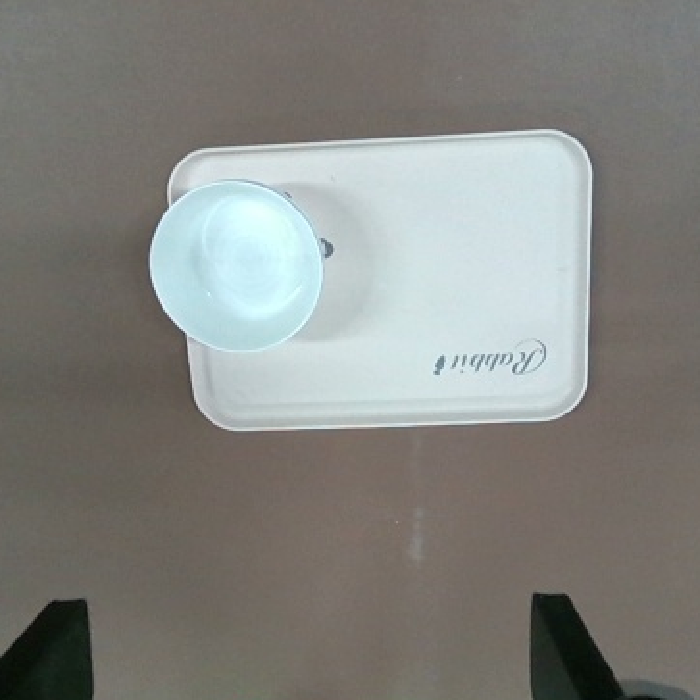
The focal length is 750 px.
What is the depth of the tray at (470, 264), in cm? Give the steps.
True size ≈ 22.1 cm
Opposite edges: (377, 139), (394, 425)
Apparent size = √((394 - 377)² + (425 - 139)²) = 287 px
Distance from the camera = focal length · true size / apparent size = 750 · 22.1 / 287 = 57.8 cm
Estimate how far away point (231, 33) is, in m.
0.523
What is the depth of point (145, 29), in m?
0.525
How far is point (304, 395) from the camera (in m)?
0.594
